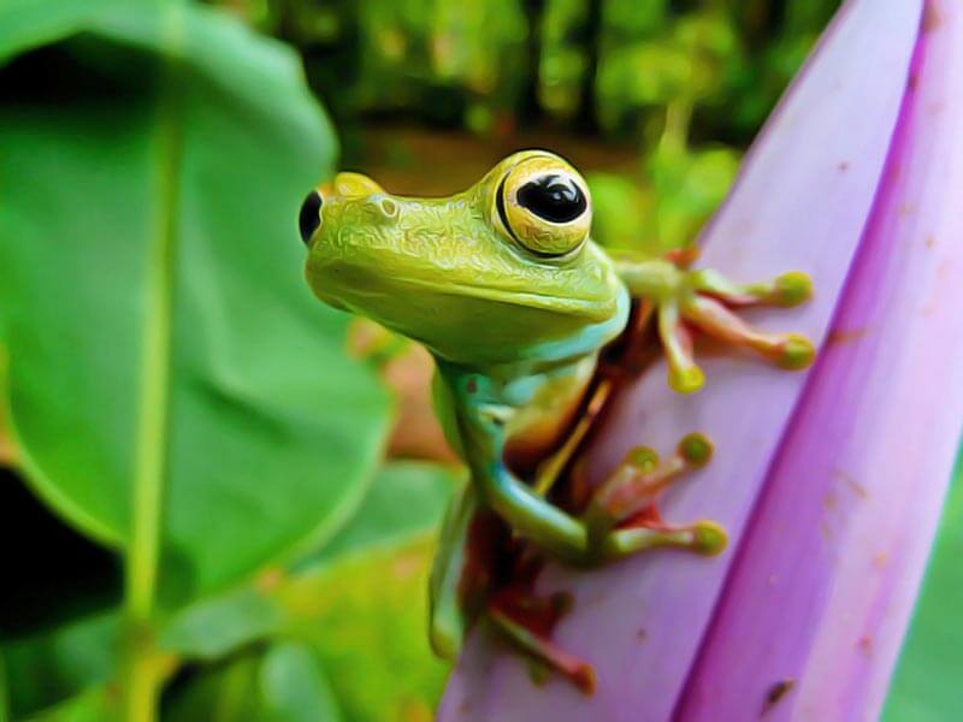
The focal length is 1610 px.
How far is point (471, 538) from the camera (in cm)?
10.3
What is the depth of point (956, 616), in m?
0.089
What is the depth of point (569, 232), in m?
0.087
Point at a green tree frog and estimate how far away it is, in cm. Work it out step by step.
Position in the image: (527, 353)
Opposite edges: (365, 176), (650, 548)
Size in pixels = √((650 − 365)² + (548 − 176)²) = 469 px
Actual size ≈ 2.6 cm
Distance = focal length × actual size ÷ size in pixels = 1610 × 2.6 ÷ 469 = 8.9 cm
